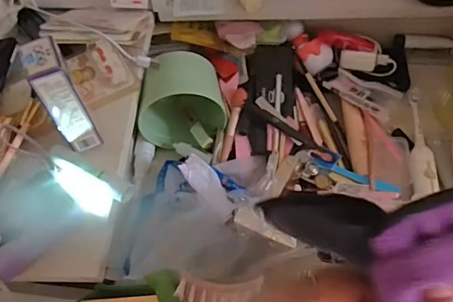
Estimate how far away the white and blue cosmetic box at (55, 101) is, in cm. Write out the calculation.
Opposite edges: (32, 41), (84, 151)
Physical size: about 11.5 cm
Size in the image = sqrt((84 - 32)^2 + (151 - 41)^2) = 122 px
Focal length: about 430 px
Depth = focal length * physical size / size in the image = 430 * 11.5 / 122 = 40.5 cm
